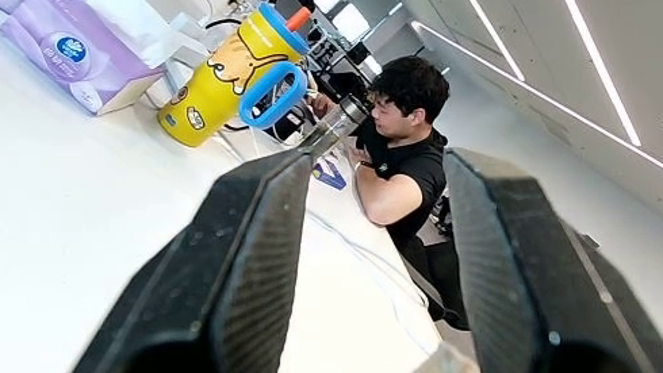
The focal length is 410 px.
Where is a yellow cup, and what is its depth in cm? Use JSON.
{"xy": [226, 85], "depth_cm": 51.1}
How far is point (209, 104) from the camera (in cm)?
51.8
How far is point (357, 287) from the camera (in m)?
0.636
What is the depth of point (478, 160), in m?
0.081
